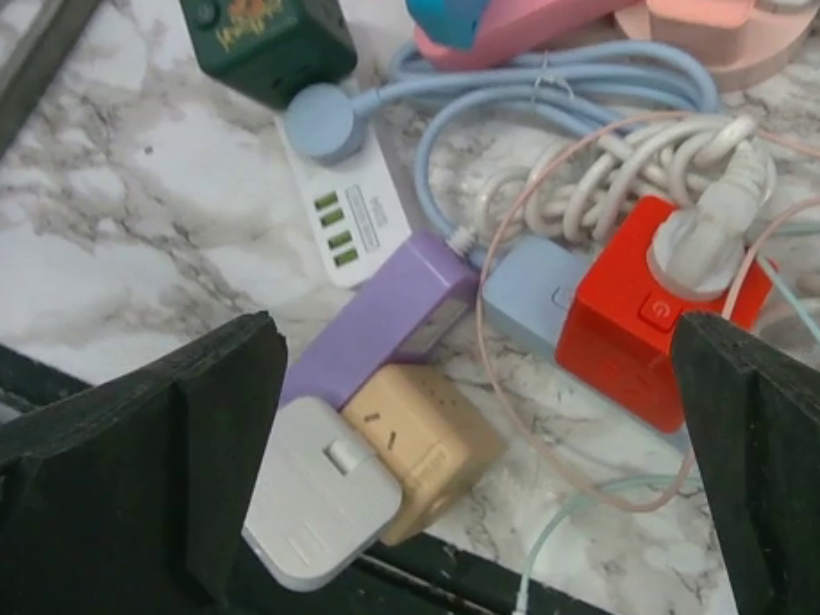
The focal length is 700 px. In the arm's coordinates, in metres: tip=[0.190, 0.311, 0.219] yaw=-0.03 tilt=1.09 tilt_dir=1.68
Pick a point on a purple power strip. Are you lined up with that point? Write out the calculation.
Purple power strip: pixel (422, 288)
Where the gripper would land, going straight down: (573, 352)
Offset right in the image ~ -0.068 m
Offset up in the image ~ 0.029 m
Image right, in the arm's axes = (cos(yaw), sin(yaw)) = (cos(-0.03), sin(-0.03)) = (1.000, -0.030)
Image up, in the arm's axes = (-sin(yaw), cos(yaw)) = (0.030, 1.000)
Move = offset right * image right + offset up * image up = -0.068 * (1.000, -0.030) + 0.029 * (0.030, 1.000) = (-0.067, 0.031) m
Target = tip + move = (0.190, 0.311) + (-0.067, 0.031) = (0.123, 0.342) m
Distance to move = sqrt((-0.067)**2 + 0.031**2) = 0.074 m
Lined up (within 0.02 m)? 0.074 >= 0.02, so no
